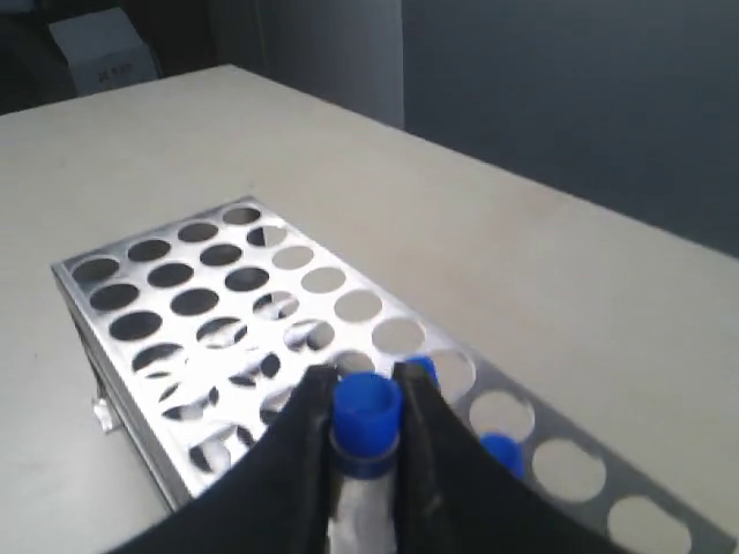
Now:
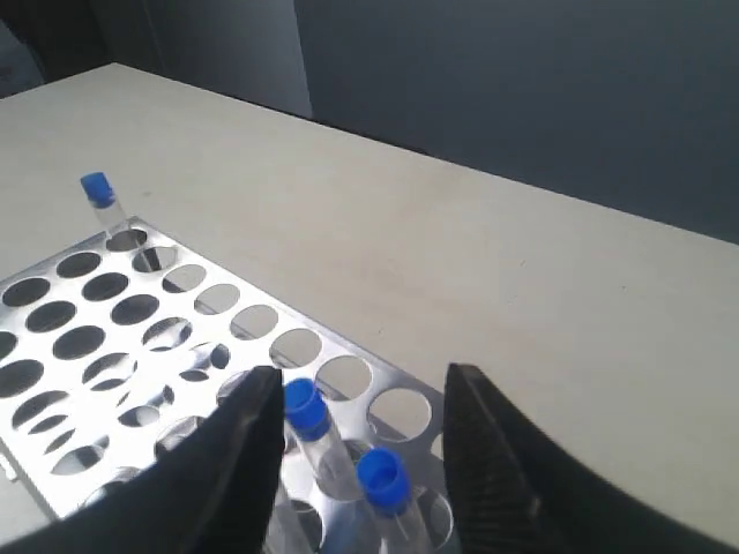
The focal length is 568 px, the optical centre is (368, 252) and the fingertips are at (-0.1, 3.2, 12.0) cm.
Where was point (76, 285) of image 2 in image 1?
[194, 251]
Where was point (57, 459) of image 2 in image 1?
[170, 405]
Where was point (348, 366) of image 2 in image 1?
[451, 359]
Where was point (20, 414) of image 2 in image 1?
[139, 360]
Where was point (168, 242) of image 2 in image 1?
[279, 223]
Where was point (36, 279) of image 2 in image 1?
[158, 241]
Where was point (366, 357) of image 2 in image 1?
[468, 353]
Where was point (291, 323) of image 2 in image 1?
[394, 312]
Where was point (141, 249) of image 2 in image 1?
[255, 226]
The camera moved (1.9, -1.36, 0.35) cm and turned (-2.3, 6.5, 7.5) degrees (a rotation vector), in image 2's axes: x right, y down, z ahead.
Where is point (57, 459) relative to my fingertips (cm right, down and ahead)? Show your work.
In image 1: (170, 405)
Lens distortion: small
Corrected for the turn = (170, 405) rotated by (2.3, -6.5, -7.5) degrees = (119, 417)
Shift in x = 119 - 57 = 62 px
Pixels from centre = 119 - 368 = -249 px
Depth = (focal length · move right - pixels from centre · move ahead) / shift = (568 · 1.9 - (-249) · 0.35) / 62 = (1079.2 - (-87.15)) / 62 = 1166.35 / 62 = 18.8 cm
Right of the camera ≈ -10.1 cm
Down from the camera ≈ 6.8 cm
Offset = (right, down, depth) - fingertips = (-10.1, 6.8, 18.8) - (-0.1, 3.2, 12.0) = (-10.0, 3.6, 6.8) cm
Between the fingers? no
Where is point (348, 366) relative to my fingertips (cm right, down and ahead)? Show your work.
In image 1: (451, 359)
Lens distortion: small
Corrected for the turn = (451, 359) rotated by (2.3, -6.5, -7.5) degrees = (397, 327)
Shift in x = 397 - 348 = 49 px
Pixels from centre = 397 - 368 = 29 px
Depth = (focal length · move right - pixels from centre · move ahead) / shift = (568 · 1.9 - 29 · 0.35) / 49 = (1079.2 - 10.15) / 49 = 1069.05 / 49 = 21.8 cm
Right of the camera = (x - centre x) · depth / focal length = (348 - 368) · 21.8 / 568 = -0.8 cm
Down from the camera = (y - centre y) · depth / focal length = (366 - 252) · 21.8 / 568 = 4.4 cm
Offset = (right, down, depth) - fingertips = (-0.8, 4.4, 21.8) - (-0.1, 3.2, 12.0) = (-0.7, 1.2, 9.8) cm
Between the fingers? no
